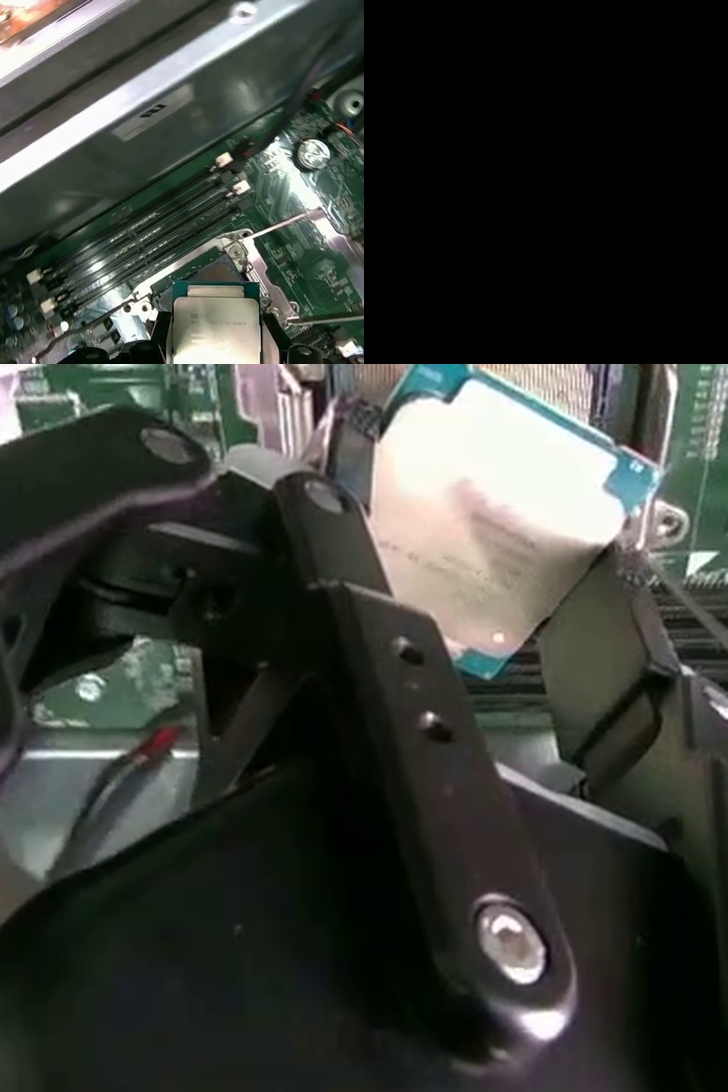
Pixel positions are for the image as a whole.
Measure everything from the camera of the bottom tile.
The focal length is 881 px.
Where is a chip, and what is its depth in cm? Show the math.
Pixel: (509, 493)
Endpoints: (374, 459), (578, 576)
Apparent size = √((578 - 374)² + (576 - 459)²) = 235 px
Real size ≈ 4.2 cm
Depth = focal length · real size / apparent size = 881 · 4.2 / 235 = 15.7 cm
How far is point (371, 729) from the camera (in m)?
0.078
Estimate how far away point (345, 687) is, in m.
0.084
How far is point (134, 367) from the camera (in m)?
0.185
